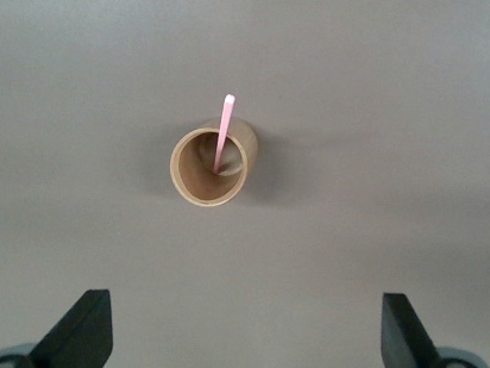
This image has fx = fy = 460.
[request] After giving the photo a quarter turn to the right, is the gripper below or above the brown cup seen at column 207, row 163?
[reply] Below.
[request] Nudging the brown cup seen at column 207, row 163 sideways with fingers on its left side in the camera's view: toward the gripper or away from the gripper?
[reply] Toward the gripper.
